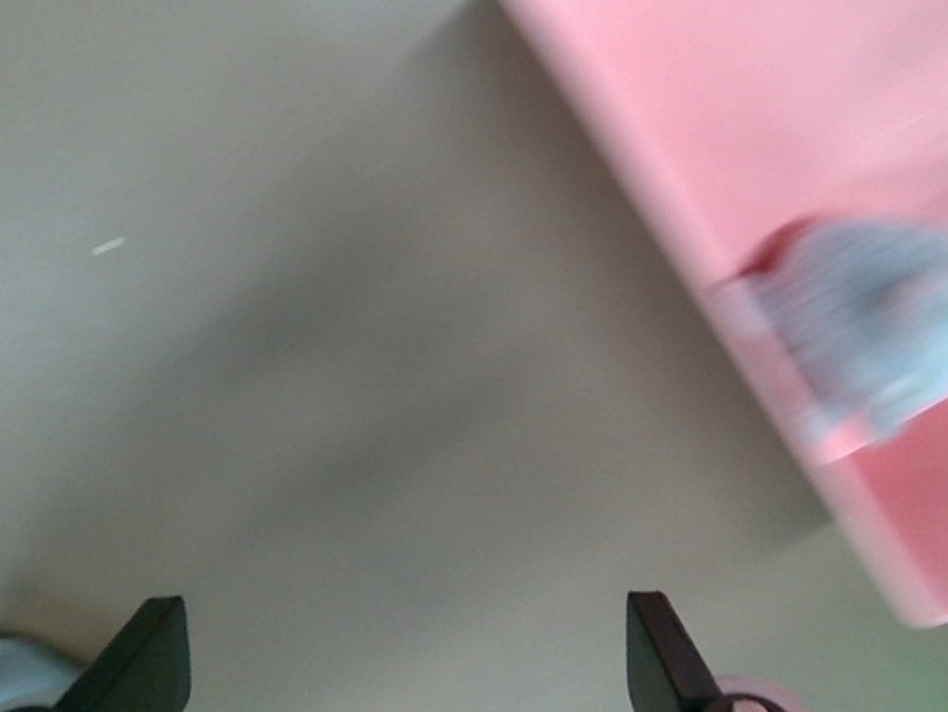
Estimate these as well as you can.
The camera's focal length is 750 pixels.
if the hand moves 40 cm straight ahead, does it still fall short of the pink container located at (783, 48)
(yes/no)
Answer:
No
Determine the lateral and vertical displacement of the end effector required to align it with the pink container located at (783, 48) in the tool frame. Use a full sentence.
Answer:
The alignment correction needed for the pink container located at (783, 48) in the gripper's own frame is 14.6 cm right and 16.0 cm up.
